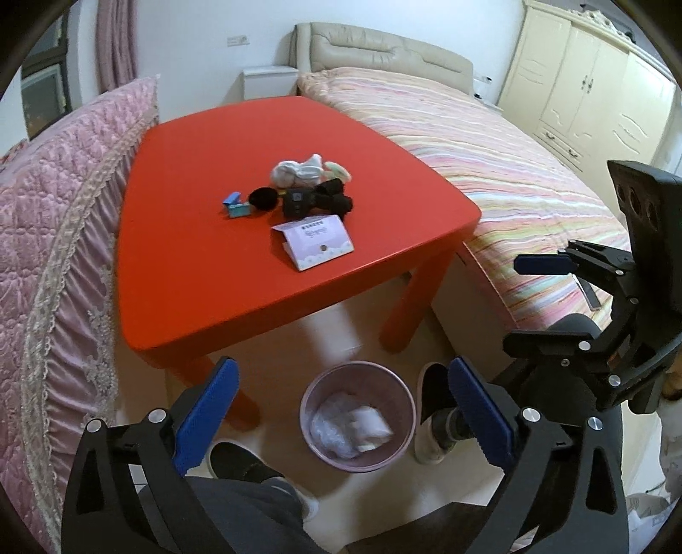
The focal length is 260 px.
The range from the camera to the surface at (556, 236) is 52.5cm.
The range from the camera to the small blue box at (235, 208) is 28.2cm.
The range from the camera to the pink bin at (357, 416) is 56.1cm.
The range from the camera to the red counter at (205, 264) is 24.2cm.
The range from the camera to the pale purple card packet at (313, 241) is 25.9cm.
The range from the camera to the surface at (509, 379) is 31.6cm.
